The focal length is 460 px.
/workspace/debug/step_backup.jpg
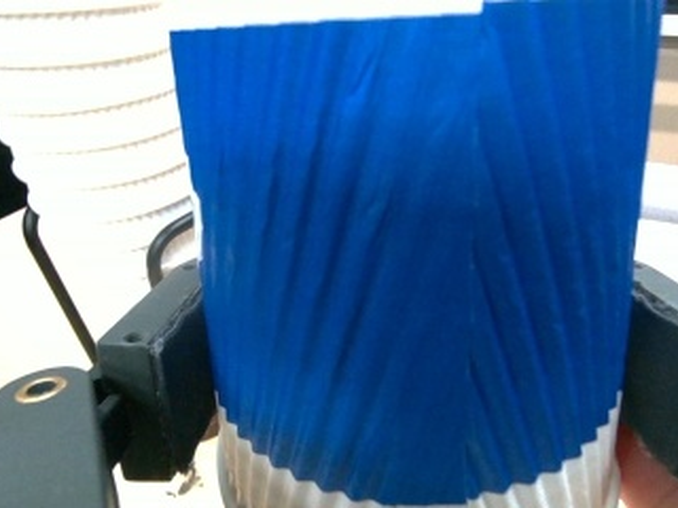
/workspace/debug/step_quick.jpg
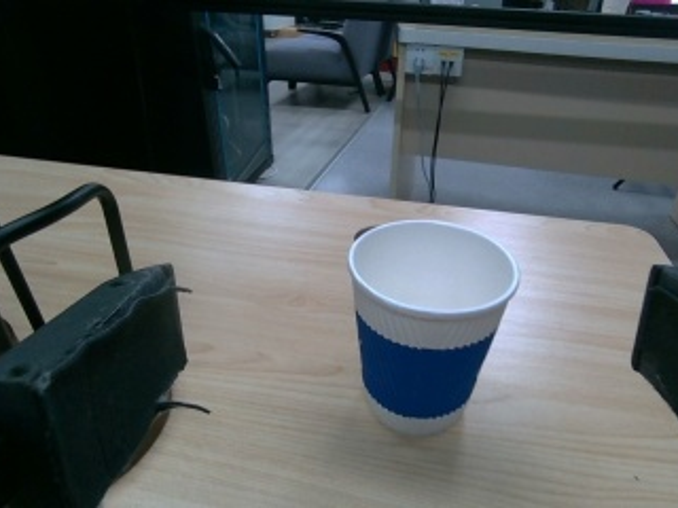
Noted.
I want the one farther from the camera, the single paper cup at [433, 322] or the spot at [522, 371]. The spot at [522, 371].
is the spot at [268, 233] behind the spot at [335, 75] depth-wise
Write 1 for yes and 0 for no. 0
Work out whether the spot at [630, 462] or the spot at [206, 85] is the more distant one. The spot at [206, 85].
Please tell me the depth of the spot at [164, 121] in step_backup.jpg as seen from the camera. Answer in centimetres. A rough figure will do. About 19 cm.
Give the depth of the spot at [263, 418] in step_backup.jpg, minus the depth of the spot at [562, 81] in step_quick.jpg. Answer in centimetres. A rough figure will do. -125 cm.
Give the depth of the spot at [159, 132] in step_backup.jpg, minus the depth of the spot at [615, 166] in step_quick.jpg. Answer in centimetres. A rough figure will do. -120 cm.
